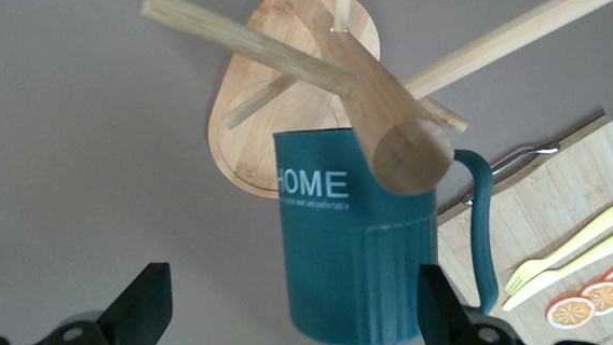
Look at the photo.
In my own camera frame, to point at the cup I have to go up.
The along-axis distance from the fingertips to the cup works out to 11 millimetres.
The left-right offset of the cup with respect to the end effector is 26 millimetres to the right.
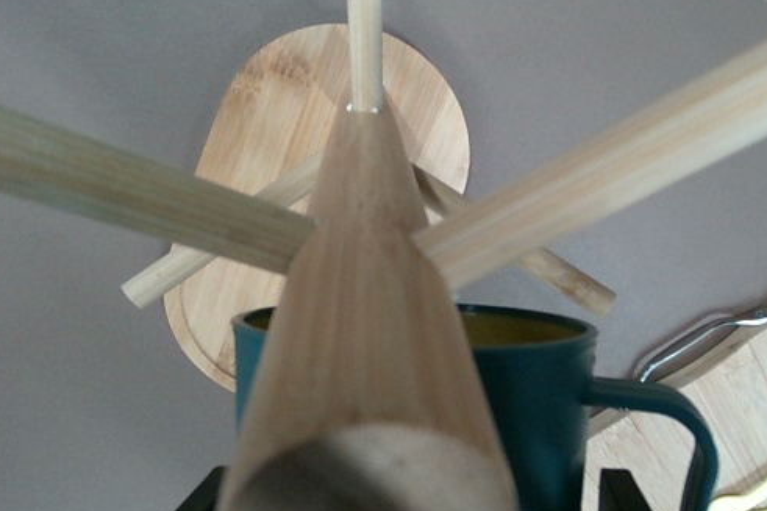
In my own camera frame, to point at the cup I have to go up.
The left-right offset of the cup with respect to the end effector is 25 millimetres to the right.
